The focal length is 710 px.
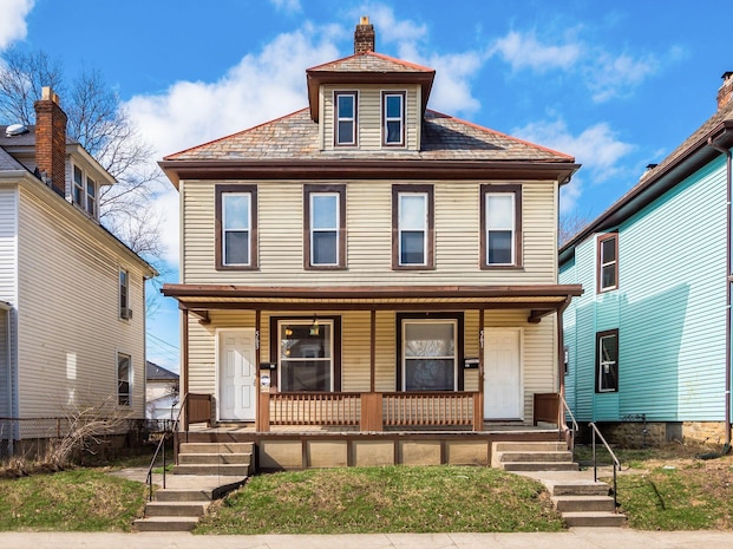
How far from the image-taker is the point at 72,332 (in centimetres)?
1737

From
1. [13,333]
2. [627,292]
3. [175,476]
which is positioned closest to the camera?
[175,476]

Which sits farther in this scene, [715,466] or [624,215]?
[624,215]

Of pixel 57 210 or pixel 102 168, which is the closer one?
pixel 57 210

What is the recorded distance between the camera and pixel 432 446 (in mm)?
12719

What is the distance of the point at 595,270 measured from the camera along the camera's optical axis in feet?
64.1

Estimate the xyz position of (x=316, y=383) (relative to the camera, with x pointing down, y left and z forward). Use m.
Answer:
(2.28, 1.04, 14.81)

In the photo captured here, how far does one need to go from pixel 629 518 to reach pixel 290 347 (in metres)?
7.55

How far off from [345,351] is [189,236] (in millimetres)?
4036

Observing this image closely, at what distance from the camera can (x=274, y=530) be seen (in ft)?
31.2

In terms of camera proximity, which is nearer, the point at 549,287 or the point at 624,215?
the point at 549,287

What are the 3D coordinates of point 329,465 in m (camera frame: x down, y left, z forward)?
(3.41, 0.65, 12.57)

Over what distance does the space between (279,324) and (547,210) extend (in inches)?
243

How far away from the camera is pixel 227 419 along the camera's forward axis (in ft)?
48.1

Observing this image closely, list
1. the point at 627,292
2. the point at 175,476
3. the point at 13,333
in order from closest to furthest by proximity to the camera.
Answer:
the point at 175,476 < the point at 13,333 < the point at 627,292

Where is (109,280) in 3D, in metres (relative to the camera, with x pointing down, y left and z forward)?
(0.17, 7.39, 20.30)

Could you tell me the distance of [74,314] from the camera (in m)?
17.6

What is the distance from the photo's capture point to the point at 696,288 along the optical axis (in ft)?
48.5

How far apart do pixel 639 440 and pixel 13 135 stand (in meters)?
16.9

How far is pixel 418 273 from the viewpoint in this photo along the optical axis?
14818 millimetres

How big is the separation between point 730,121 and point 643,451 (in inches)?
262

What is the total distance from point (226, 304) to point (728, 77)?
45.2 ft

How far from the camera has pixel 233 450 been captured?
40.7 ft
